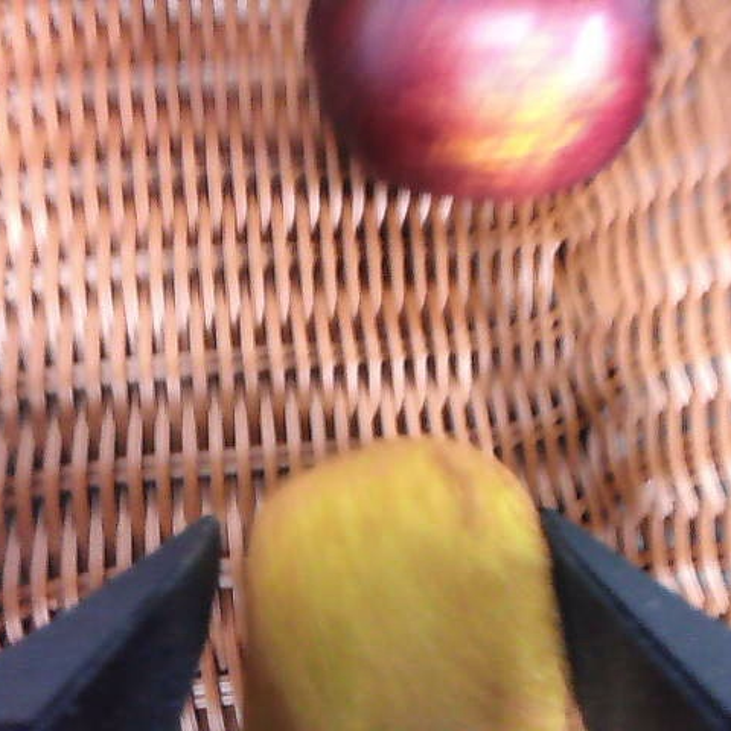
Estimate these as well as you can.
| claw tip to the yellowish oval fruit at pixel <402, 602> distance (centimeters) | 2.6 |
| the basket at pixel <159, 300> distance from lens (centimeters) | 15.1 |
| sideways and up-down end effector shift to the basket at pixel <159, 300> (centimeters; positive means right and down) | (-5.0, -3.1) |
